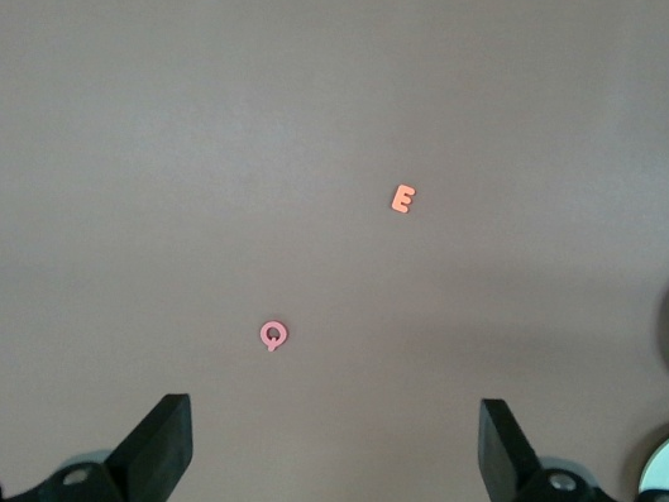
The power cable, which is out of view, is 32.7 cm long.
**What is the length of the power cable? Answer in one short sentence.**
The power cable is 32.7 cm long.

**Say the depth of the spot at [283, 459].**
65.4 cm

**what is distance of the spot at [496, 114] to the camera**
58.8 cm

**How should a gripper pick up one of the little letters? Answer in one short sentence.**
Pinch it gently by its edges, keeping the fingertips close to the surface.

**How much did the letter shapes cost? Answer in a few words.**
Can't tell from the photo.

**how far away is the pink letter @ [272, 333] from the camera in this shot**
63.6 cm

**If you stretched a string from the spot at [342, 318] straight to the pink letter @ [272, 333], how long would it be?**
9.1 cm

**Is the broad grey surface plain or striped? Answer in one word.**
Plain

